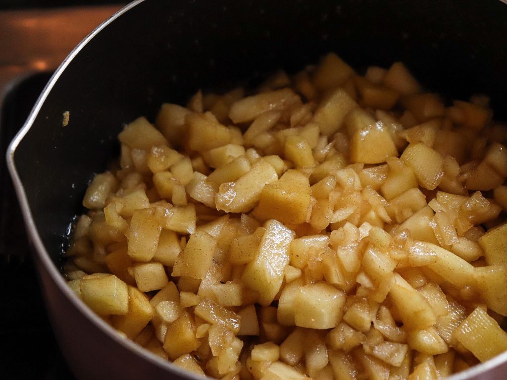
1. Find the distance between the pale yellow apple cube near [270, 262] and the camera. No need to be exact. Use a full sentence.
Measured from the camera, the pale yellow apple cube near [270, 262] is 23 centimetres away.
